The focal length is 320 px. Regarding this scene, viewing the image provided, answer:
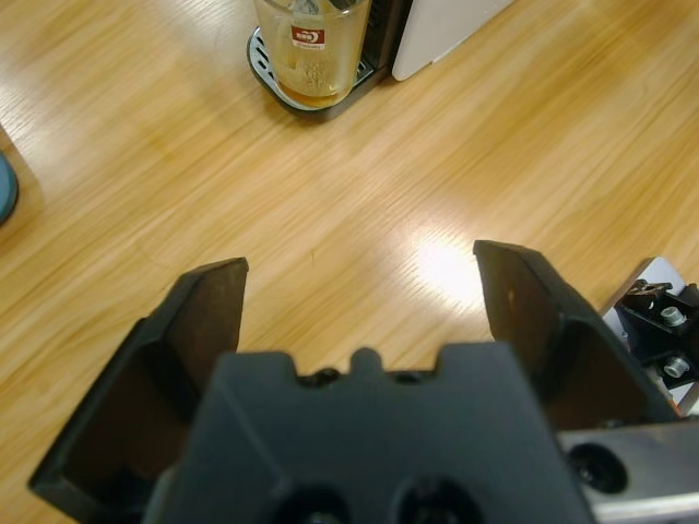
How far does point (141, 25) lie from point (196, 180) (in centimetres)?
14.1

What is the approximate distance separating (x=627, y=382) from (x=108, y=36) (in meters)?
0.392

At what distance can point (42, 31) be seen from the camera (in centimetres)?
25.0

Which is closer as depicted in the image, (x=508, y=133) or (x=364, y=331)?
(x=364, y=331)

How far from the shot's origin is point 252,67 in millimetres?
248

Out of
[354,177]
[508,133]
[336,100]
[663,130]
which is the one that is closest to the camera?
[336,100]

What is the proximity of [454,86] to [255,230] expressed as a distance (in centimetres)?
22.0

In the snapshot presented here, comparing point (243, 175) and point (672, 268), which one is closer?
point (243, 175)

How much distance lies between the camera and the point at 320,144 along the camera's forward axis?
273 mm

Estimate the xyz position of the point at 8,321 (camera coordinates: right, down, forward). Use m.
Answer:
(-0.258, 0.028, 0.232)

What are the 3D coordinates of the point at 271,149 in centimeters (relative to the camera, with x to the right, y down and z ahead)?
(-7.1, -11.1, 26.7)

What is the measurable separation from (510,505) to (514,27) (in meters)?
0.403

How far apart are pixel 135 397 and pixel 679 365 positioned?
366mm

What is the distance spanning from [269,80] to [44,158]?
0.184 metres

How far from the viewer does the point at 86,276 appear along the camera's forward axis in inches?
9.52

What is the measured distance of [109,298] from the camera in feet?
0.797

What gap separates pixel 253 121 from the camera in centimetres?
26.7

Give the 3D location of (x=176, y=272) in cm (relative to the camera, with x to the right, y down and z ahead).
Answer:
(-13.9, -0.8, 25.0)

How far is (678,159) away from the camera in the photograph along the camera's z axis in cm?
31.8

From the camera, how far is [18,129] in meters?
0.243

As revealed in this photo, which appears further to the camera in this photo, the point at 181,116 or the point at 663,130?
the point at 663,130

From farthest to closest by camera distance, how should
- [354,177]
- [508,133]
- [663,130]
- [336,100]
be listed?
[663,130]
[508,133]
[354,177]
[336,100]

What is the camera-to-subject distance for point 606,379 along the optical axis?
0.229 ft
